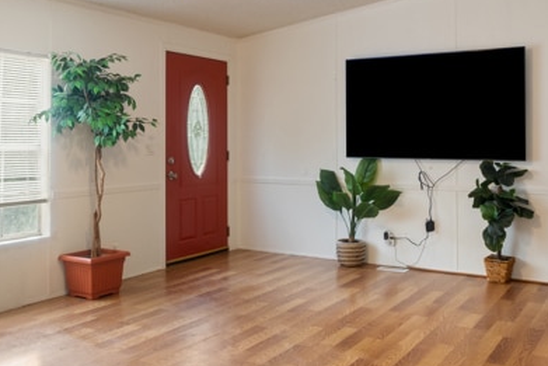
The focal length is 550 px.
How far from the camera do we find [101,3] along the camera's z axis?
4692mm

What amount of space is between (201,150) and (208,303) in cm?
206

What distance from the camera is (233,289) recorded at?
4.64m

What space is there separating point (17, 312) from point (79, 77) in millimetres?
1751

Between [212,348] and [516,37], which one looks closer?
[212,348]

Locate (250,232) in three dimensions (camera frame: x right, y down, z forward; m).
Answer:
(-0.26, 0.55, 6.32)

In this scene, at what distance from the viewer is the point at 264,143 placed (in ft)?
20.1

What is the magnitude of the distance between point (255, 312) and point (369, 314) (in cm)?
81

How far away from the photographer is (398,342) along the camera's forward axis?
10.8 ft

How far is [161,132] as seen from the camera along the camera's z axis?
5.41 m

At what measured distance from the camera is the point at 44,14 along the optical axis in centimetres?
437

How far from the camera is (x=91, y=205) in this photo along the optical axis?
4.82 metres

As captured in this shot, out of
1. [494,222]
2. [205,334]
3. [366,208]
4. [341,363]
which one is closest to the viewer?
[341,363]

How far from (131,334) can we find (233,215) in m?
2.78

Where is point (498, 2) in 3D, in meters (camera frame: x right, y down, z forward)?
(1.96, -1.58, 4.57)

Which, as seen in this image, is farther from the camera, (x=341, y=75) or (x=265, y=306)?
(x=341, y=75)

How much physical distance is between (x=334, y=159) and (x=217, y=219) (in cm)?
146

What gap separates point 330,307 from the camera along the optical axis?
13.3ft

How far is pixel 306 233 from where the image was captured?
5.87 metres

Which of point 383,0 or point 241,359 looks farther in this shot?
point 383,0

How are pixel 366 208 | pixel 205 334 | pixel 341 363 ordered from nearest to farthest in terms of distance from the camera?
pixel 341 363 < pixel 205 334 < pixel 366 208

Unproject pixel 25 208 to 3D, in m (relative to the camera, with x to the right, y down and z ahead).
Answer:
(-1.87, 0.18, 4.41)

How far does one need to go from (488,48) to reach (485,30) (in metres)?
0.17
